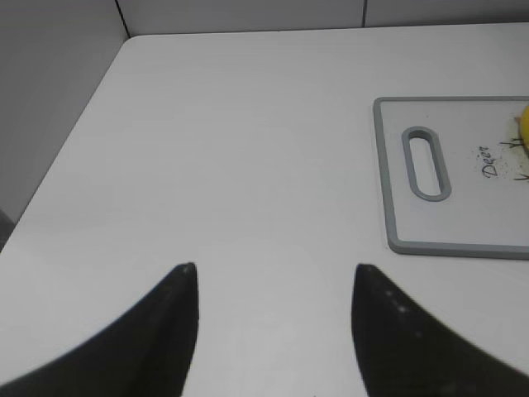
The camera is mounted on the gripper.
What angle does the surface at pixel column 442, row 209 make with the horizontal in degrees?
Approximately 0°.
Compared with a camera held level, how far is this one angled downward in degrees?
Approximately 50°.
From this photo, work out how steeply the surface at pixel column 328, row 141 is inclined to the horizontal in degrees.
Approximately 0°.
